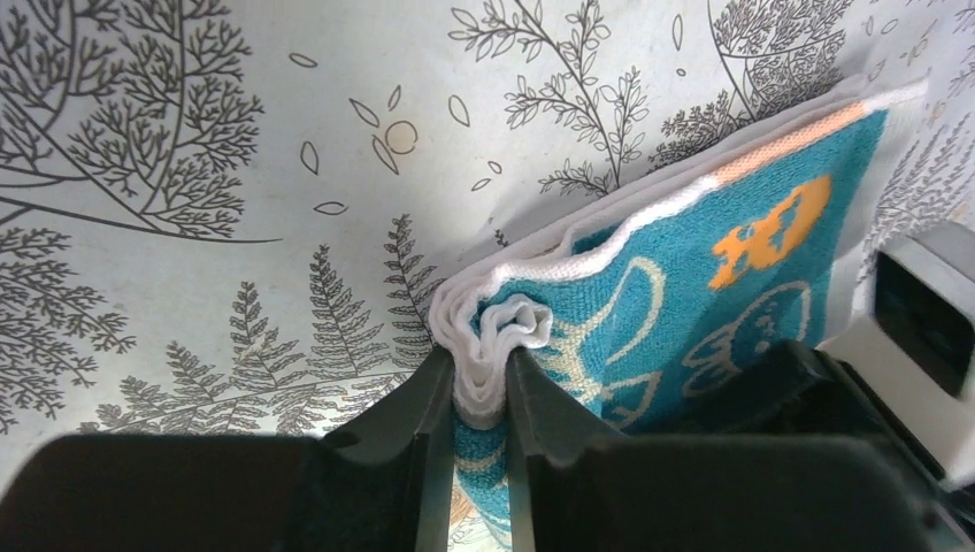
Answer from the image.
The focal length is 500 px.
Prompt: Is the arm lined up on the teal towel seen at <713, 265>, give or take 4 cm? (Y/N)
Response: N

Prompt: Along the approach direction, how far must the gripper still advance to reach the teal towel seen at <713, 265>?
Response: Roughly 3.2 cm.

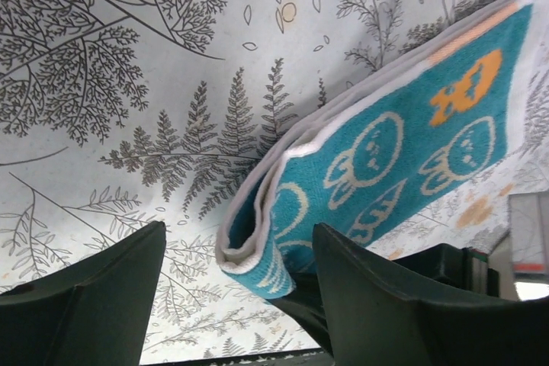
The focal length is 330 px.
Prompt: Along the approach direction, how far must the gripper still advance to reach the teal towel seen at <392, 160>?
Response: Roughly 6.4 cm.

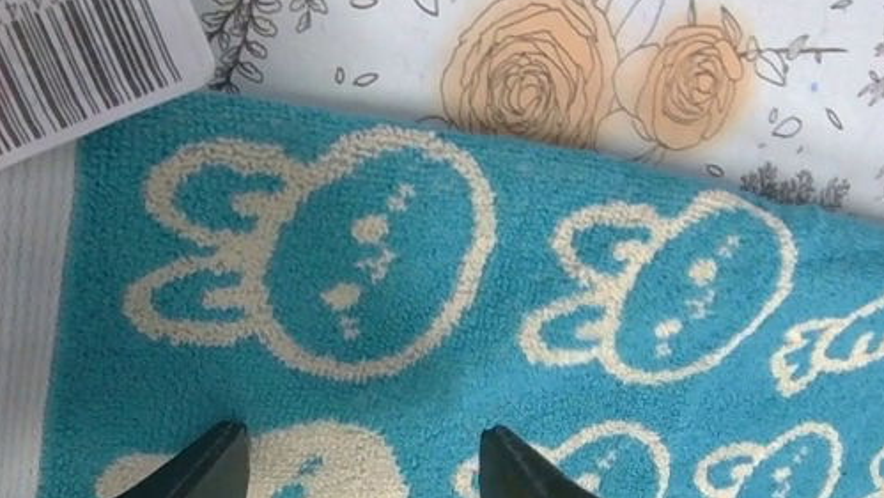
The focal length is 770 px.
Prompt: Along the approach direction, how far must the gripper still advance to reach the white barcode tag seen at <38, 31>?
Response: Roughly 2.2 cm.

